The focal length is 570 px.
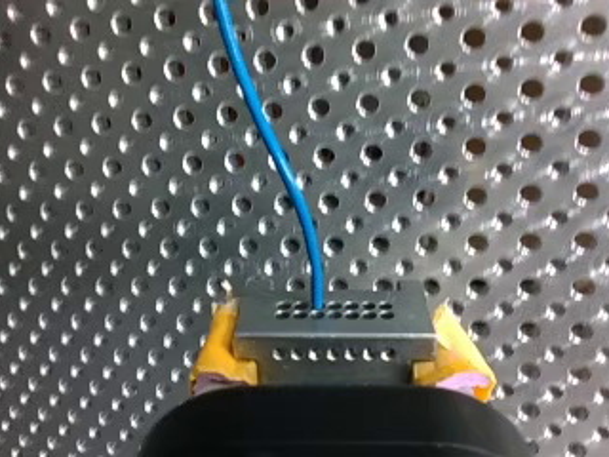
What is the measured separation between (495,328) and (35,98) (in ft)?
0.748

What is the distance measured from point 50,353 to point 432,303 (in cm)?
20.8

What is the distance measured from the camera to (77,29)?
251mm

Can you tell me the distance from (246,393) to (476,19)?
0.563ft

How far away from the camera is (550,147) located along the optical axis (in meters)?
0.213

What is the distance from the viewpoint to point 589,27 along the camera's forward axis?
19.9cm

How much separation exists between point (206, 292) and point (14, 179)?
0.107 metres

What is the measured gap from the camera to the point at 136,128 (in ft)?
0.844

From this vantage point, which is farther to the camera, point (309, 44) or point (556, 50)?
point (309, 44)

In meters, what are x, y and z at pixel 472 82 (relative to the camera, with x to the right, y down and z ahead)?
(0.063, -0.054, 0.214)

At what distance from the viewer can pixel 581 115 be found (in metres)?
0.207

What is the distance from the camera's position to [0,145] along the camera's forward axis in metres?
0.279

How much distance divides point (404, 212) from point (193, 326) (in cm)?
12.0

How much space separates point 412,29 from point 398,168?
5.3 cm

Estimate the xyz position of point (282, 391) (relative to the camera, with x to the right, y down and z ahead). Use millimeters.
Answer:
(-3, 25, 86)

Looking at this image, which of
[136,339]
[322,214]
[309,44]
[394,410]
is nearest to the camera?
[394,410]

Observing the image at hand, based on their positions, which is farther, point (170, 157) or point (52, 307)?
point (52, 307)

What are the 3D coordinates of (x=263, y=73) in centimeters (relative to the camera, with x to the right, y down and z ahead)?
(-1.6, -6.2, 23.4)

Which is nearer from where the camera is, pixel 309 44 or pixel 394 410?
pixel 394 410

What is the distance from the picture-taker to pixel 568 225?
0.220 metres

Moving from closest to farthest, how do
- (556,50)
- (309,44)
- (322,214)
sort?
(556,50) < (309,44) < (322,214)

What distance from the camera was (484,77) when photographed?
0.696 ft

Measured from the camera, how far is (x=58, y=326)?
0.306m
